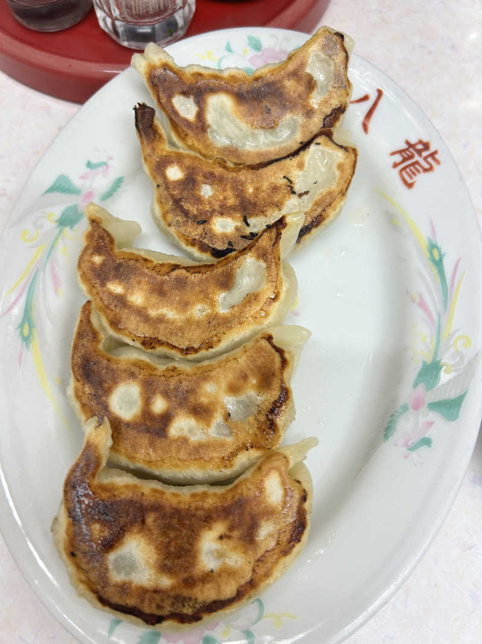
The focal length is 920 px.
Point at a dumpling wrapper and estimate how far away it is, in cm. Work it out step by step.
Position in the image: (179, 534)
Endpoints: (56, 544), (308, 524)
Span in pixels = √((308 − 56)² + (544 − 524)²) = 253 px
Real span ≈ 10.0 cm
Distance = focal length × real span / span in pixels = 920 × 10.0 / 253 = 36.4 cm
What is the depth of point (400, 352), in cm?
41.3
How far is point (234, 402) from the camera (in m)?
0.379
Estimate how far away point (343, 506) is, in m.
0.387
